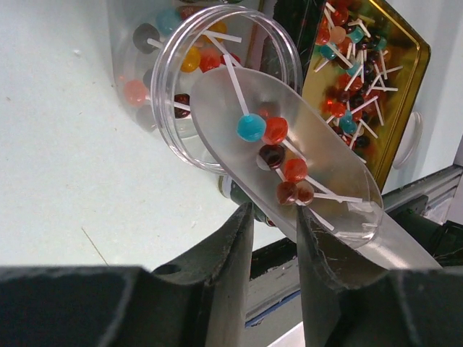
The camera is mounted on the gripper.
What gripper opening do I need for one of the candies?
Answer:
0.012m
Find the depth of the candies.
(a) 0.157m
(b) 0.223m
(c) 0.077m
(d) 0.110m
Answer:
a
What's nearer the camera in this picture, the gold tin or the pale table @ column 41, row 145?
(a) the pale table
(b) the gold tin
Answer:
a
